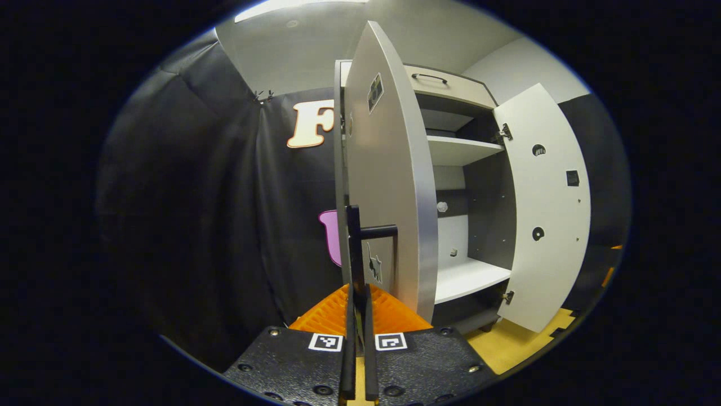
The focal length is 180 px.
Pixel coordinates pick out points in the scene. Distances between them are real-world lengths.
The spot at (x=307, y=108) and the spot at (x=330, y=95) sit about 0.144 meters from each other.
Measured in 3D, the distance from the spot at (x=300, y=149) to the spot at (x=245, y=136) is 0.264 meters.
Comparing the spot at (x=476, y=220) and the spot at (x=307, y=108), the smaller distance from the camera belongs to the spot at (x=476, y=220).
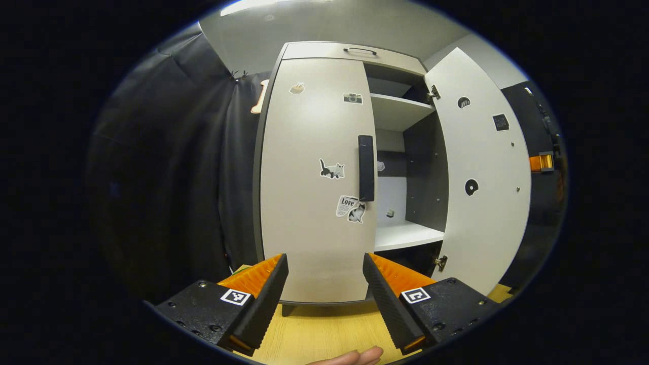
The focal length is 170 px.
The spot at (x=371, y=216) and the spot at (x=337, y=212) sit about 0.072 meters from each other.
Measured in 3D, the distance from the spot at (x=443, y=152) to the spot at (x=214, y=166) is 0.945 meters.
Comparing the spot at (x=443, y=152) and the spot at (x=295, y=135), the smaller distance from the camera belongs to the spot at (x=295, y=135).
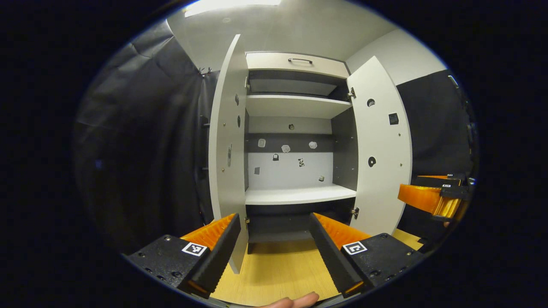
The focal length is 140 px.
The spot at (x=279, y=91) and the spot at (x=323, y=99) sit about 0.318 meters from each other.
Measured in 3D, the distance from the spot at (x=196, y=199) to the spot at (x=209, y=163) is 0.820 meters.
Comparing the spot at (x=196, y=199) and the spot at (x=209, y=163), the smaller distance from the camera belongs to the spot at (x=209, y=163).
